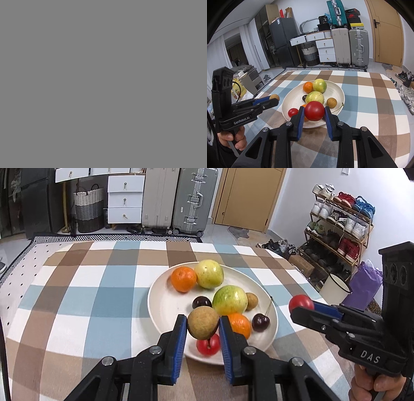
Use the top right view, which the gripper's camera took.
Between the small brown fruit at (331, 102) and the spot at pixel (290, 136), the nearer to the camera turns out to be the spot at pixel (290, 136).
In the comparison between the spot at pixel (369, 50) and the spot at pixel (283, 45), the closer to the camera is the spot at pixel (369, 50).
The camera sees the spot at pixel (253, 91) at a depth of 3.4 feet.
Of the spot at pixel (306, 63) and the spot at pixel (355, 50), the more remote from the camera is the spot at pixel (306, 63).
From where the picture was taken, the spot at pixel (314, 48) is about 5.1 feet away.
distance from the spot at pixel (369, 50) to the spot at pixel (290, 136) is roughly 6.7 feet
